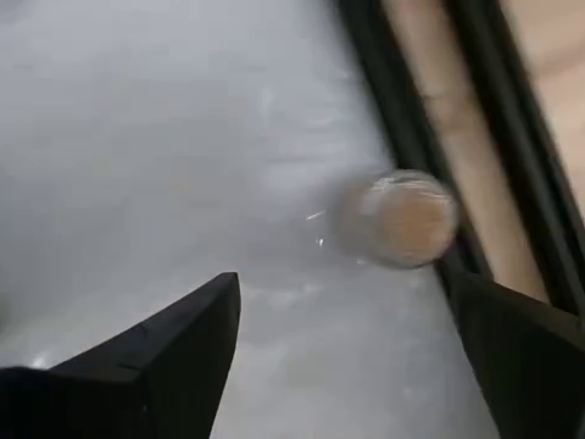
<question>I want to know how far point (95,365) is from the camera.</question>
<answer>about 6.0 cm</answer>
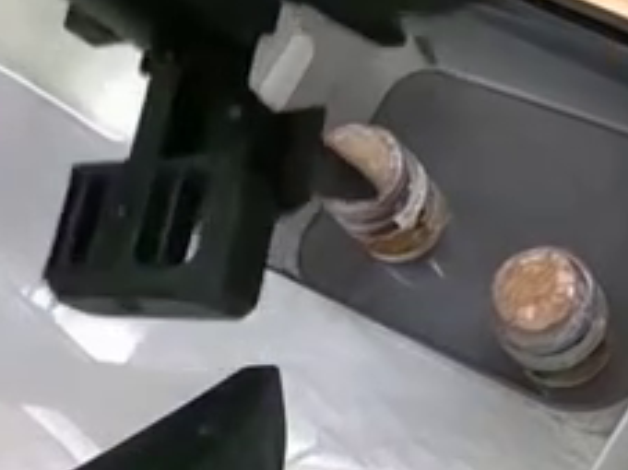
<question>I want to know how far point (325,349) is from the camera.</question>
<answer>about 40.2 cm</answer>
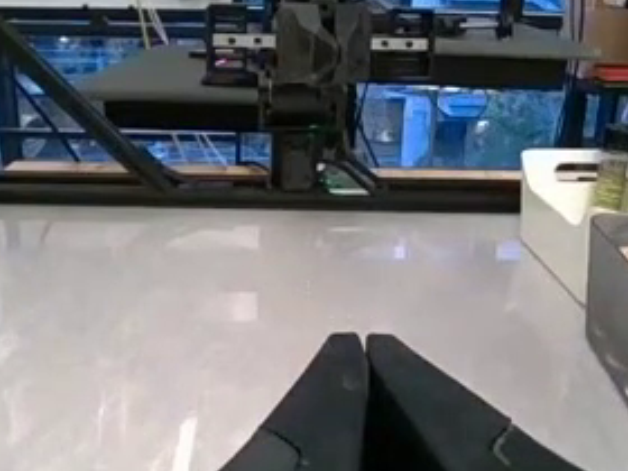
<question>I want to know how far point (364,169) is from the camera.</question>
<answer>about 81.3 cm</answer>
